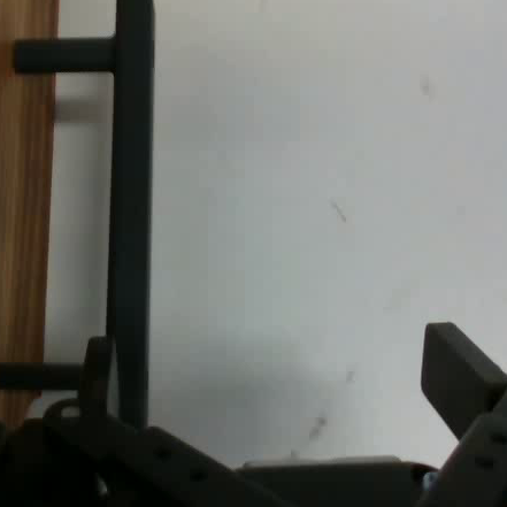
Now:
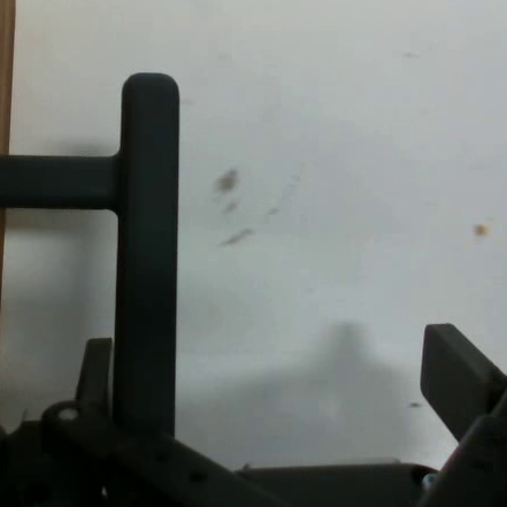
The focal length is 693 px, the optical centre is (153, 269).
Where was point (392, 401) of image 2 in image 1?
out of view
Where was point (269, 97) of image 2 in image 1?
out of view
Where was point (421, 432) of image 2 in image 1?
out of view
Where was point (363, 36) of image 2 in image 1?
out of view
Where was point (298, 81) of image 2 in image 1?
out of view
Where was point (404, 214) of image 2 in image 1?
out of view
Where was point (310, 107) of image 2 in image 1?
out of view
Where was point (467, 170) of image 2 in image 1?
out of view
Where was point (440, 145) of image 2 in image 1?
out of view
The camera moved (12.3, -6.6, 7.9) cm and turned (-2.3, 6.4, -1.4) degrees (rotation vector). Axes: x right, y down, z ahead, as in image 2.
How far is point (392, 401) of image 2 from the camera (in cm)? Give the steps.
In image 1: out of view, so can't triangulate
Depth ≈ 22.2 cm
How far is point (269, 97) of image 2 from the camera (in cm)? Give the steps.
In image 1: out of view, so can't triangulate
Depth ≈ 24.1 cm
